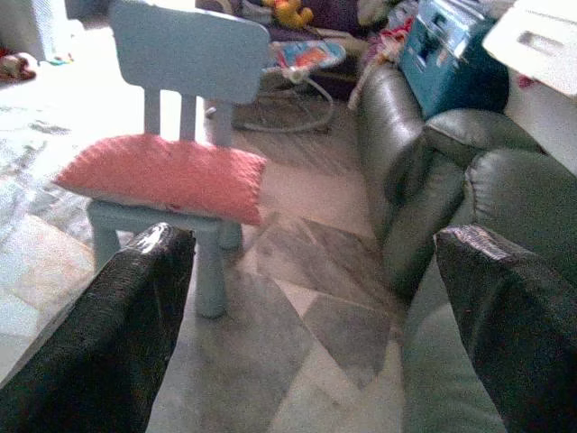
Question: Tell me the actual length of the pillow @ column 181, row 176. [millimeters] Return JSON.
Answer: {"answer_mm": 394}

